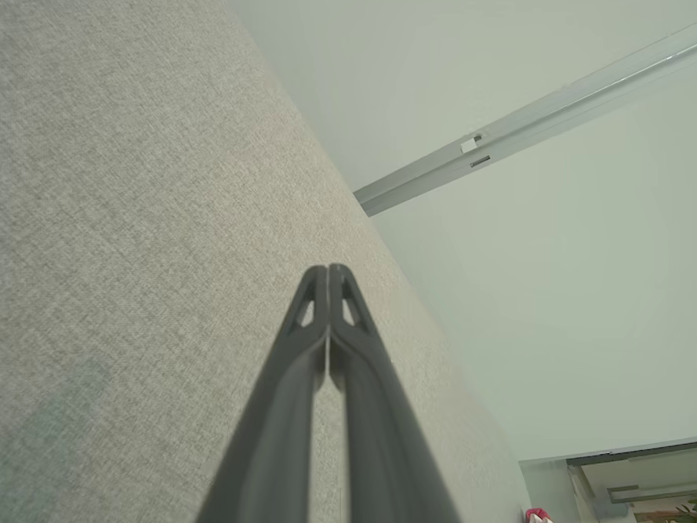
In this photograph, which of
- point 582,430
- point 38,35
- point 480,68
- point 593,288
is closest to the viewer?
point 38,35

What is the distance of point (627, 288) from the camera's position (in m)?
0.767

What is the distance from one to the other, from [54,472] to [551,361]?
3.312ft

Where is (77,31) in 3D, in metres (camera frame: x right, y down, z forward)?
(-0.130, -0.111, 0.168)

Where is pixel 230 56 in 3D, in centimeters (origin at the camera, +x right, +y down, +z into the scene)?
(-9.2, -16.3, 29.1)

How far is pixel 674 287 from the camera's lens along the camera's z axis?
744 millimetres

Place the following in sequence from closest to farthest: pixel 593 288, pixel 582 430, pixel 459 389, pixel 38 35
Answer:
1. pixel 38 35
2. pixel 459 389
3. pixel 593 288
4. pixel 582 430

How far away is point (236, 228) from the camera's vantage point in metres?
0.218

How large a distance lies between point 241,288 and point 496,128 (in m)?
0.576

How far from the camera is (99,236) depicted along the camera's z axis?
0.478 feet

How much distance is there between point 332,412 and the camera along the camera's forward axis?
0.779 ft

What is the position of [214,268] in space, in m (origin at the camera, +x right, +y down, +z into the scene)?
(-0.068, 0.003, 0.193)

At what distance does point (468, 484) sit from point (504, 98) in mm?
544

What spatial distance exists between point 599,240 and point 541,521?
47.8 cm

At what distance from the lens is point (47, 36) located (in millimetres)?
153

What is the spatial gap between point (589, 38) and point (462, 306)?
55.1cm

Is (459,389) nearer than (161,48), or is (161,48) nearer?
(161,48)

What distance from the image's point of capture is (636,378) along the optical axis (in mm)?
894

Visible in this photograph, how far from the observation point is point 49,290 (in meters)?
0.124

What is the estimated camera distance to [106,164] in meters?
0.158

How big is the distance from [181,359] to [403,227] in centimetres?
68.3

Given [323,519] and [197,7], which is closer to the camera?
[323,519]

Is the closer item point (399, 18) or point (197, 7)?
point (197, 7)
